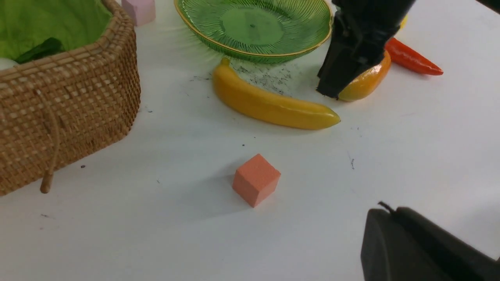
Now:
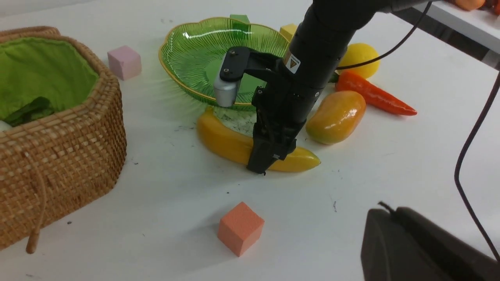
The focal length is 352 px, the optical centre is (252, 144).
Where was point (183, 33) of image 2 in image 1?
out of view
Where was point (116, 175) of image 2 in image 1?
[130, 122]
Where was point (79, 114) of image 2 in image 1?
[92, 53]
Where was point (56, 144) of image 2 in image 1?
[69, 83]
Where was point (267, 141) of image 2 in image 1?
moved
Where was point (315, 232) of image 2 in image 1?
[331, 189]
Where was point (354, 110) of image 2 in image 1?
[379, 66]
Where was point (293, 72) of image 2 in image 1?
moved
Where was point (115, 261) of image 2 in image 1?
[129, 206]
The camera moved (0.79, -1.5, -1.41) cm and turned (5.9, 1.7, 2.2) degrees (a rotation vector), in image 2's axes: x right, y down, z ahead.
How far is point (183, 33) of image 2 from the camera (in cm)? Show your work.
Same point in image 1: out of view, so can't triangulate
Estimated depth: about 61.5 cm
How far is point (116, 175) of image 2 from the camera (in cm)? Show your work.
Same point in image 1: (130, 122)
Lens distortion: small
With the camera's turn undone = (130, 122) rotated by (-5.9, -1.7, -2.2) degrees = (118, 163)
Shift in y = 163 - 175 = -12 px
Pixels from centre = 163 - 144 = 19 px
Depth = (focal length * move down - pixels from centre * move ahead) / shift = (352 * (-1.5) - 19 * (-1.41)) / (-12) = (-528 - (-26.79)) / (-12) = -501.21 / (-12) = 41.8 cm
